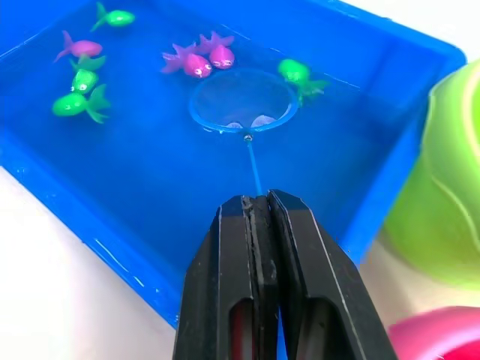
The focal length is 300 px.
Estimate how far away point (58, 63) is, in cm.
21.9
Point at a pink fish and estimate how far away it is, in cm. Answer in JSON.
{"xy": [207, 45], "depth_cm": 22.6}
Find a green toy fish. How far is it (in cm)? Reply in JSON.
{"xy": [295, 73], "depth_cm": 20.5}
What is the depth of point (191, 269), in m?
0.063
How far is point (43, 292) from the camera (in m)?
0.158
